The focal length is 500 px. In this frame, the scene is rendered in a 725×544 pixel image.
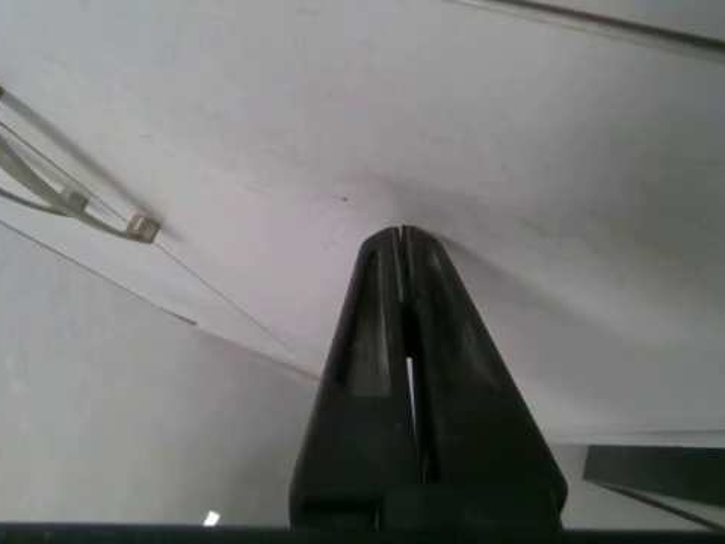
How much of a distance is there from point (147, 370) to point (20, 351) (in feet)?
0.912

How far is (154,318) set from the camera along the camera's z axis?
932mm

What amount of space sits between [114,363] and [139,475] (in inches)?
8.26

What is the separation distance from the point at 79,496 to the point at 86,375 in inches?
8.37

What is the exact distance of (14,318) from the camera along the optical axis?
982mm

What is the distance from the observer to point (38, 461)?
2.950ft

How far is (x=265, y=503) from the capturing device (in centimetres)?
82.6

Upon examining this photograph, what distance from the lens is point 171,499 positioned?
84.8cm

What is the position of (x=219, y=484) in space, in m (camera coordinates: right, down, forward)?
(-0.247, 0.365, 0.844)

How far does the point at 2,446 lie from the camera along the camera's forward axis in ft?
3.005

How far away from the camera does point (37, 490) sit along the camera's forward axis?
887mm

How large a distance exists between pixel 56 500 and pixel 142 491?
16.7cm

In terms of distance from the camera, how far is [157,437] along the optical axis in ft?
2.874

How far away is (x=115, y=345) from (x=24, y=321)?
213 mm

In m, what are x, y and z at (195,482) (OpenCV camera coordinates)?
(-0.290, 0.365, 0.849)

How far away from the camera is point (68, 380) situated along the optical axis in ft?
3.044

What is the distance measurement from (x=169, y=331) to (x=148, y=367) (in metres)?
0.076

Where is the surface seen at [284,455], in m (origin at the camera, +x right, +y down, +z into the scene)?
(-0.134, 0.314, 0.840)
